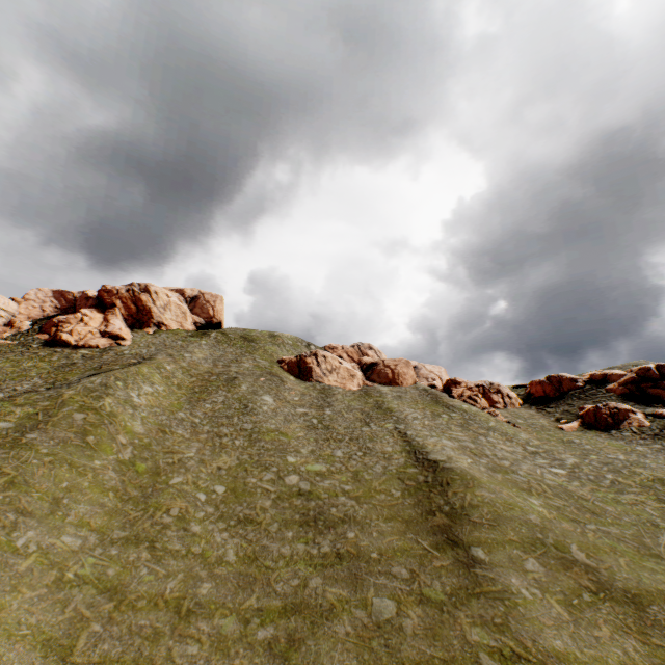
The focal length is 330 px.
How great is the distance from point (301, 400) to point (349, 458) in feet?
55.5

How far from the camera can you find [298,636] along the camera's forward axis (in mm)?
14648

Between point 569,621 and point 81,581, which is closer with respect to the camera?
point 569,621

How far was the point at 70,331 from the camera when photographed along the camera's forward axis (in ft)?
190

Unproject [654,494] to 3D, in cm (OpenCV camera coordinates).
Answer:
(2604, 1308, 2692)

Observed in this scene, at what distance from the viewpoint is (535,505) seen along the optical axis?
23812 mm

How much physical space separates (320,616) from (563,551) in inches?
567

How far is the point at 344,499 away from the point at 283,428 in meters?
13.7

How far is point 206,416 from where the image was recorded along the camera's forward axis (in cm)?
3766

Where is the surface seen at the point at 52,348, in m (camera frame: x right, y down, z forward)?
(-46.43, 2.67, 55.12)

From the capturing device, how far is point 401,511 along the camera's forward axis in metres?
23.4

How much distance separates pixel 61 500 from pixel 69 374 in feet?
112

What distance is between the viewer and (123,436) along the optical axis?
28.6 meters

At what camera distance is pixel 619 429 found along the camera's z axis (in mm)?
41219

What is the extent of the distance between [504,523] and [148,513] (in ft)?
75.5

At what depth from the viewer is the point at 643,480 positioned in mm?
29125

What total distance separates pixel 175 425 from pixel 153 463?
6916 millimetres

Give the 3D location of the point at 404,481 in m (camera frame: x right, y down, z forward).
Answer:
(5.93, 12.24, 27.30)

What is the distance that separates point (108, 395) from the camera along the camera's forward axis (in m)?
33.0

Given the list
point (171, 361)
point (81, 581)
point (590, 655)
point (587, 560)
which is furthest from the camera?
point (171, 361)

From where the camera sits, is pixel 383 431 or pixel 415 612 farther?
pixel 383 431

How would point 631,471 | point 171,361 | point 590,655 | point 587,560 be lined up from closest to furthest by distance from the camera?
point 590,655 < point 587,560 < point 631,471 < point 171,361

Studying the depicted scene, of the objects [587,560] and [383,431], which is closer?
[587,560]
